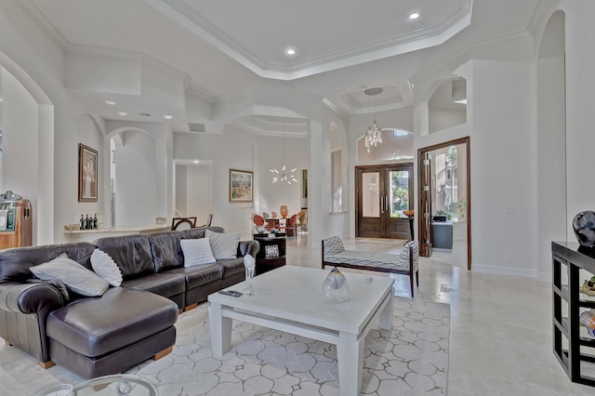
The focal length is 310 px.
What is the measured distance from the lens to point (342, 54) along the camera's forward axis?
5883 mm

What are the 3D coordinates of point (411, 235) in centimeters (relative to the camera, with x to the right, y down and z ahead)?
(315, 104, 852)

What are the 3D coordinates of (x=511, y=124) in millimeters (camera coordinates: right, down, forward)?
(3409, -1176, 4891)

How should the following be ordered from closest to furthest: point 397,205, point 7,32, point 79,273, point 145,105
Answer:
point 79,273, point 7,32, point 145,105, point 397,205

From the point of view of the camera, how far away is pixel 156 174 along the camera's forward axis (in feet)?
26.2

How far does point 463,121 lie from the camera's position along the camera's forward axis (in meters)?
8.43

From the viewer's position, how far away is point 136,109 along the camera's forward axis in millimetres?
6215

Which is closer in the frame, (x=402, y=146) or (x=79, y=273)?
(x=79, y=273)

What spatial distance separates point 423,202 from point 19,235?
22.4ft

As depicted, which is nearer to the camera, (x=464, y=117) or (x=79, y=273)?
(x=79, y=273)

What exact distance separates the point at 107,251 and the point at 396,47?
5.48 metres

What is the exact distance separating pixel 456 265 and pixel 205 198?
26.9 ft

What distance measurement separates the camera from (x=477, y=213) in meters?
5.18

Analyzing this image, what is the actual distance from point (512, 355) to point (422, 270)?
2890 millimetres

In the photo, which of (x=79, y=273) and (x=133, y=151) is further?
(x=133, y=151)

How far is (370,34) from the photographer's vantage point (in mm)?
5242

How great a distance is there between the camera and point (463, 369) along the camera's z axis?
2.29m

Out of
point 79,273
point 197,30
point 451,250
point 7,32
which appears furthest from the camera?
point 451,250

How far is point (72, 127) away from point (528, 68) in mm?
7551

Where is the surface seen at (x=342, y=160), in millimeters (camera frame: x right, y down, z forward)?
(1406, -1174, 9586)

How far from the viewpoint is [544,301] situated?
145 inches

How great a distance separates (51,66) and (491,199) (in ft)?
23.6

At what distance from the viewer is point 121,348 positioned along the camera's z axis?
2170 mm
